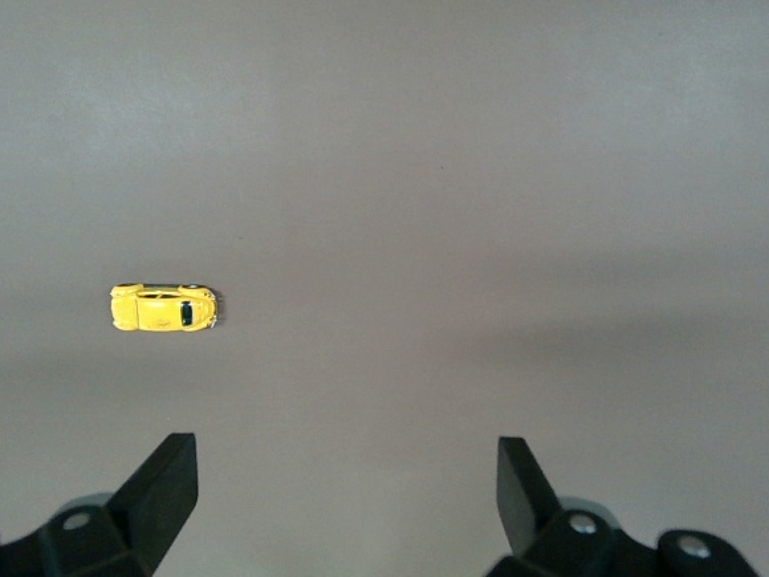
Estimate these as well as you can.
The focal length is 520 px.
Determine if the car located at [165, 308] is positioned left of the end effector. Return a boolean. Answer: true
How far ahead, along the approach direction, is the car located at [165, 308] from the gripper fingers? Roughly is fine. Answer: 34 cm
